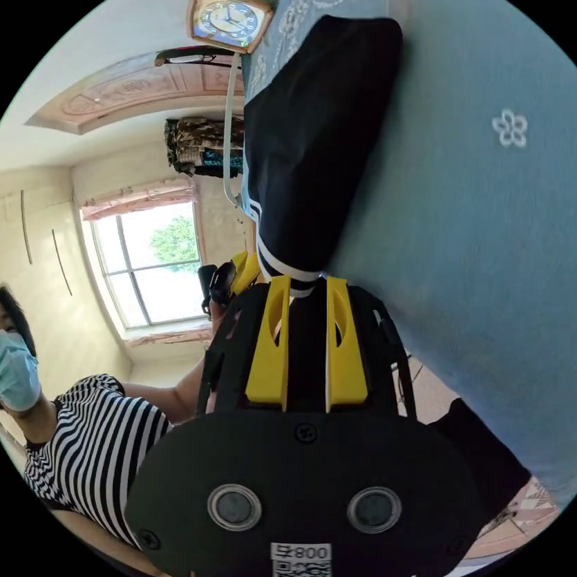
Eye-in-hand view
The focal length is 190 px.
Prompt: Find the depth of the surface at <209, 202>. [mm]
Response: 2870 mm

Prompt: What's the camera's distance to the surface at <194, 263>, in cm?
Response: 347.1 cm

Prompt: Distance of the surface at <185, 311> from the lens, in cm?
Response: 393.1 cm

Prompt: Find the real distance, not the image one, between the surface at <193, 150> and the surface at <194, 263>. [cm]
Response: 217.1 cm

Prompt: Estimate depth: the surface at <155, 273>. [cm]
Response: 334.4 cm

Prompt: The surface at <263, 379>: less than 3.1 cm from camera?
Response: No

